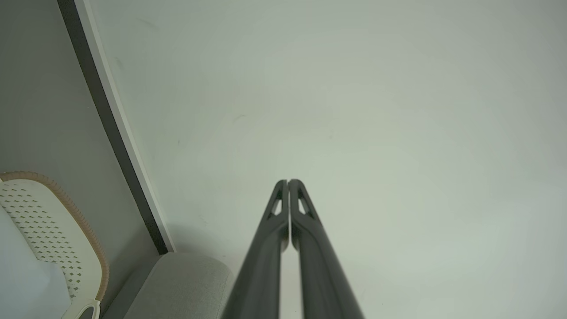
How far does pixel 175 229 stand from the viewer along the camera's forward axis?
777mm

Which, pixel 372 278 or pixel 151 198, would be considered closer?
pixel 151 198

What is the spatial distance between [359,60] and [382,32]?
0.227 feet

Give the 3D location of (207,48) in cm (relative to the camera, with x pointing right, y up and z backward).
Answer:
(-17.3, 26.9, -47.8)

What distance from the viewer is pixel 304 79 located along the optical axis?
50.7 cm

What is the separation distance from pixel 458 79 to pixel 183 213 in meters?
0.876

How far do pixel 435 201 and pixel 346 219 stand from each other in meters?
0.283

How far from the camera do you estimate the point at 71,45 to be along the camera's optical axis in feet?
1.534

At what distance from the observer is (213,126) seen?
1.871 ft

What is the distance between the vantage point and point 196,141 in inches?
23.47

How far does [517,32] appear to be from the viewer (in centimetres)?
43.5

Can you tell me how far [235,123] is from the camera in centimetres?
56.5

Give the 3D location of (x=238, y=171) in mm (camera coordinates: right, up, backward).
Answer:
(-134, -10, -641)

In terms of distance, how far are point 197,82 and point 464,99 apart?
653 millimetres

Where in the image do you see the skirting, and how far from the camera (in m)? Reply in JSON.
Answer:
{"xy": [122, 141], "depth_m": 0.594}

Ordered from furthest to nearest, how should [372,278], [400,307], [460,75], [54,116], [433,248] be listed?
1. [400,307]
2. [372,278]
3. [433,248]
4. [460,75]
5. [54,116]

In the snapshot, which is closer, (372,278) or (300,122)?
(300,122)

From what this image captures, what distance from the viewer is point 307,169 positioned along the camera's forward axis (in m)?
0.633
